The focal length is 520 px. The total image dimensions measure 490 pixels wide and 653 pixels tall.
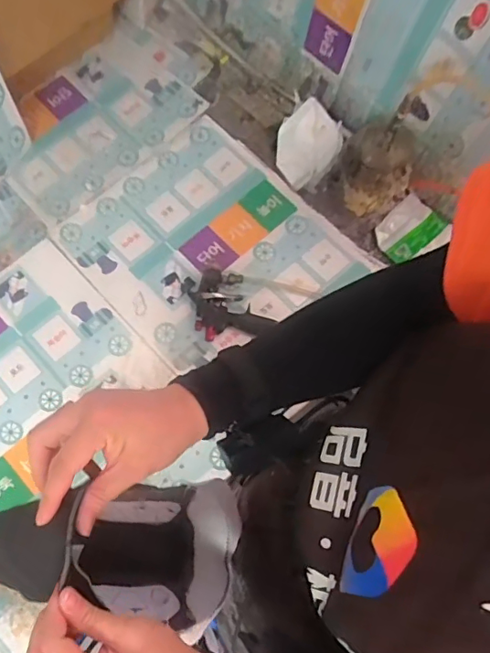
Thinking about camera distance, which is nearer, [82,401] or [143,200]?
[82,401]

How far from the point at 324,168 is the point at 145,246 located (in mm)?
364

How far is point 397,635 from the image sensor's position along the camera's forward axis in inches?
11.45

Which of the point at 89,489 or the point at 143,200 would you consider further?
the point at 143,200

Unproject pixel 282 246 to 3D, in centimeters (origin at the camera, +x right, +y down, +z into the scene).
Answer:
(5.1, -12.2, 102.6)

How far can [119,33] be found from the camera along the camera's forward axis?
1198 millimetres

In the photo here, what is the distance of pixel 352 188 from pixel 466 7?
0.263 metres

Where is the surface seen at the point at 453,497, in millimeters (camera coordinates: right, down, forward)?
(116, 104, 309)

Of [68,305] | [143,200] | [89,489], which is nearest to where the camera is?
[89,489]

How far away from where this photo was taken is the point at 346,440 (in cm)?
43.8

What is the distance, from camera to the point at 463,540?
11.45 inches

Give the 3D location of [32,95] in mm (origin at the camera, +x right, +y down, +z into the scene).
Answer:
(-450, -448, 1123)

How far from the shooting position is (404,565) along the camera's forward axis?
30.9 cm

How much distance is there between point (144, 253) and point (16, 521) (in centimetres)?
64.1

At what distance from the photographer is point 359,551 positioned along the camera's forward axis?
1.105ft

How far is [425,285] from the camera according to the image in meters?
0.505

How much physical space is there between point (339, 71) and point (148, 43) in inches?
15.90

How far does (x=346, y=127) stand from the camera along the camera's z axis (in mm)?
1171

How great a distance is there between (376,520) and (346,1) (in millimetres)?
938

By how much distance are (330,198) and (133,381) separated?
51.7cm

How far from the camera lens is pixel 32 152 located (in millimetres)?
1039

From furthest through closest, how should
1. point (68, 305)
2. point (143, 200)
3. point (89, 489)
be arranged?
point (143, 200)
point (68, 305)
point (89, 489)
